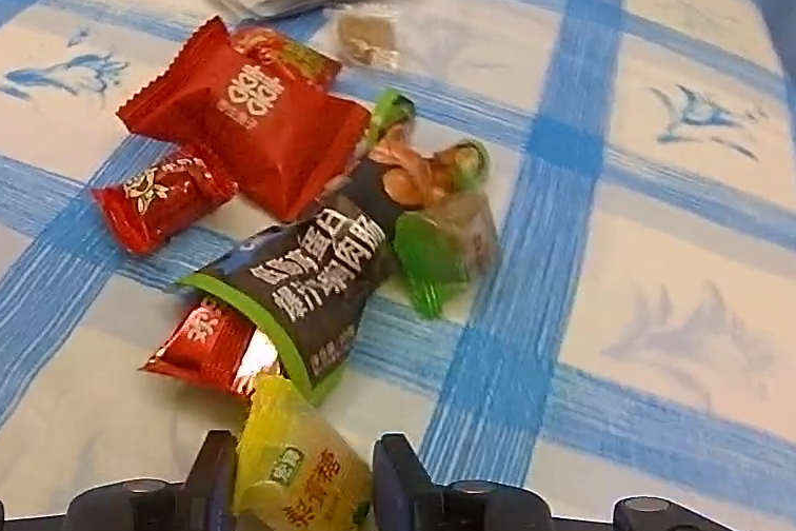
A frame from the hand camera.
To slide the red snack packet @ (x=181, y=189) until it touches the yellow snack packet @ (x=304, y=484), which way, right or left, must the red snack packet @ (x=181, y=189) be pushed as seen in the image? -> right
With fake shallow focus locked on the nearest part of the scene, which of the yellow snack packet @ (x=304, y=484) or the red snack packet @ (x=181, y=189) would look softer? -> the red snack packet
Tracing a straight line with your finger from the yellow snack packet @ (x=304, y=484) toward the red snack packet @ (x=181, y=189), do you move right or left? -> left
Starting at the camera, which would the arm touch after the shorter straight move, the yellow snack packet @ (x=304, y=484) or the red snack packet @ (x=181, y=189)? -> the yellow snack packet
